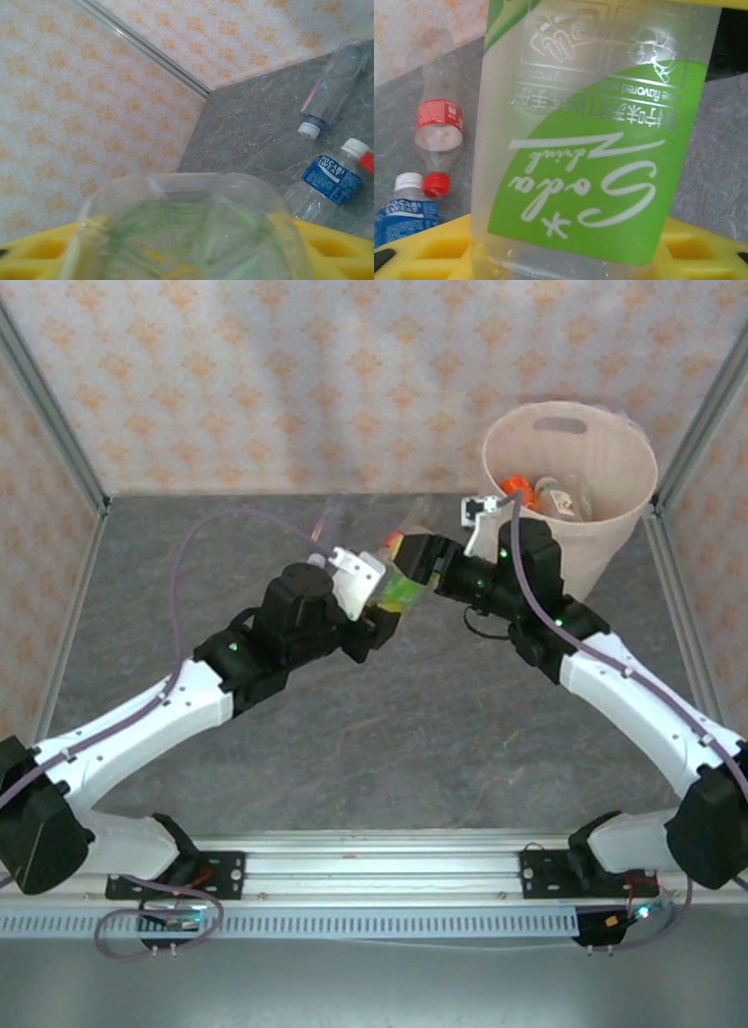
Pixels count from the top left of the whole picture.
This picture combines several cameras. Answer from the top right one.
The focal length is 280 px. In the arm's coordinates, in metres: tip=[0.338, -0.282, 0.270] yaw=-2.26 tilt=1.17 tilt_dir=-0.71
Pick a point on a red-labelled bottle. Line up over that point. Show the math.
Red-labelled bottle: at (438, 124)
Going straight down, the gripper lands at: (563, 220)
Error right in the picture ~ -0.156 m
Error up in the picture ~ 0.197 m
Picture right, in the arm's axes = (cos(yaw), sin(yaw)) = (cos(-2.26), sin(-2.26)) = (-0.636, -0.772)
Picture up, in the arm's axes = (-sin(yaw), cos(yaw)) = (0.772, -0.636)
Move = error right * picture right + error up * picture up = -0.156 * (-0.636, -0.772) + 0.197 * (0.772, -0.636) = (0.251, -0.005) m
Goal = tip + move = (0.338, -0.282) + (0.251, -0.005) = (0.589, -0.287) m
Distance to move = sqrt(0.251**2 + (-0.005)**2) = 0.251 m
Lined up before moving (within 0.02 m)? 0.251 >= 0.02, so no
